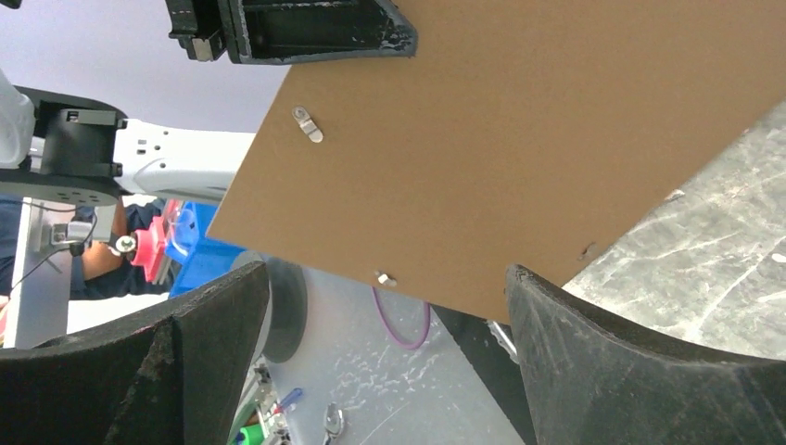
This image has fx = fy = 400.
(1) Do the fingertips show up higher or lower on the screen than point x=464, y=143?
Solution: lower
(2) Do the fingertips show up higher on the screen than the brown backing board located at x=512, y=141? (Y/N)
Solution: N
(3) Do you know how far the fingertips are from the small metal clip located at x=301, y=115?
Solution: ~11.3cm
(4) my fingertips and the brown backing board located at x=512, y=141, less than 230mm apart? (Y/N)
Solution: Y
